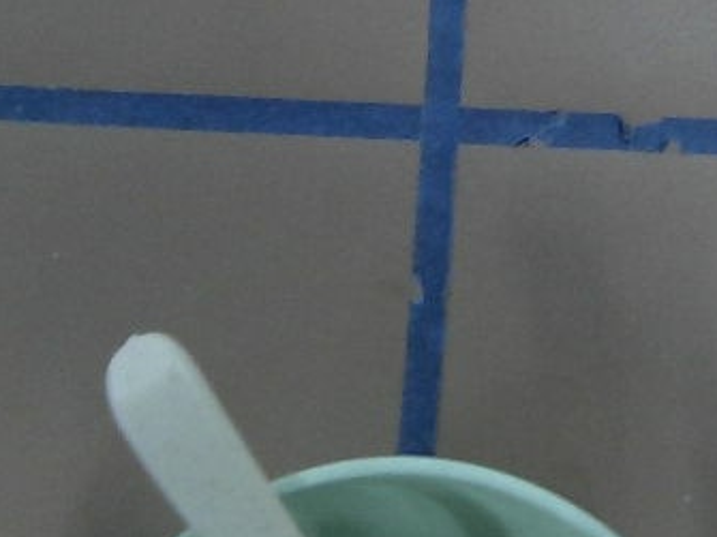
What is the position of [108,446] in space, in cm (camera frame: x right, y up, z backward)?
(-6.2, -4.4, -26.2)

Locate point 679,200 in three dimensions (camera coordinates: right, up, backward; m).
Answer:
(0.082, 0.017, -0.246)

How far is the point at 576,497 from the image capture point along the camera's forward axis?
24.4 centimetres

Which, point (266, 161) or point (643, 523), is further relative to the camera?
point (266, 161)

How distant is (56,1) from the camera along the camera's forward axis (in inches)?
10.90

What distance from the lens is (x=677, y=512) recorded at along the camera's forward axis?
23.9cm

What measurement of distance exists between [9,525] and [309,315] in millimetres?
90

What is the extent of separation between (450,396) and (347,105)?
3.17 inches

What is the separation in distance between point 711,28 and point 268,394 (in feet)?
0.490

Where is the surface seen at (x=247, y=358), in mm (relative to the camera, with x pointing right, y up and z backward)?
(-28, -23, -259)

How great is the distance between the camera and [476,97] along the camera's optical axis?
25.7cm

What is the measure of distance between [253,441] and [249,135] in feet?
0.259

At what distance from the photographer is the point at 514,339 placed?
24.9 cm

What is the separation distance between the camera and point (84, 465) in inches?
10.33

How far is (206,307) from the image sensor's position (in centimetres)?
26.2

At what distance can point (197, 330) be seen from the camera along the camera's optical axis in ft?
0.858

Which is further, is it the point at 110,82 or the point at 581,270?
the point at 110,82

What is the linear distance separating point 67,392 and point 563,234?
133 millimetres

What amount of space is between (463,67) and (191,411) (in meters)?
0.119

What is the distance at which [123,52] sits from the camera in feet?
0.894
